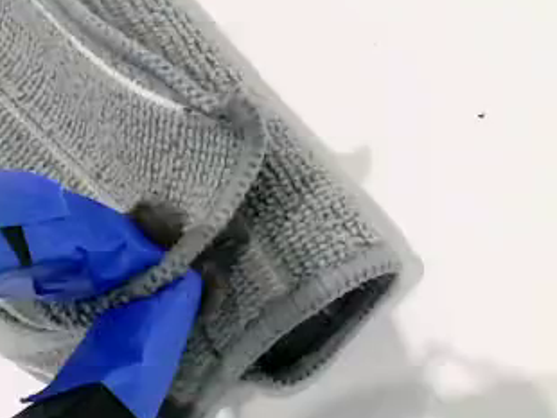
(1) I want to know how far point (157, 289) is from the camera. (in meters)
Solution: 0.131 meters.
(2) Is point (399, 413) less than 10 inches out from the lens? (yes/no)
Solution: Yes.
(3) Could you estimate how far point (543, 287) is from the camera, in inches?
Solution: 6.0 inches.
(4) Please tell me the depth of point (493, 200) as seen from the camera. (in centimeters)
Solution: 15.3 centimeters.
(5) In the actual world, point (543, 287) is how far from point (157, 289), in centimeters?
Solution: 7.2 centimeters.
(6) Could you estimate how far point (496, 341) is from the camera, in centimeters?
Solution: 16.0 centimeters.
